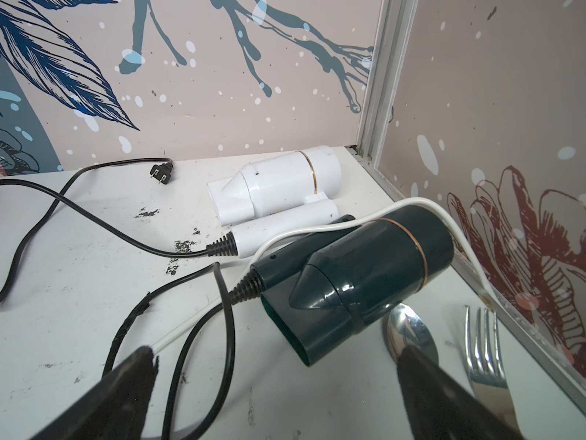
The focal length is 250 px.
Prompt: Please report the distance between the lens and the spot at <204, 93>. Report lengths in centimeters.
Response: 40.9

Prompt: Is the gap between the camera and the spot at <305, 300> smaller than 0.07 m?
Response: nope

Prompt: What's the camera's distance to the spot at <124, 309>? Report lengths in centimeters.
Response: 21.4

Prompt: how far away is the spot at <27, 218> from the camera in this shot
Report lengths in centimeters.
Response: 29.4

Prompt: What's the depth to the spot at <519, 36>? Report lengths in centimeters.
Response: 23.8

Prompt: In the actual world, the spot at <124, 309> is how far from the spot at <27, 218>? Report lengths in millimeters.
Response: 219

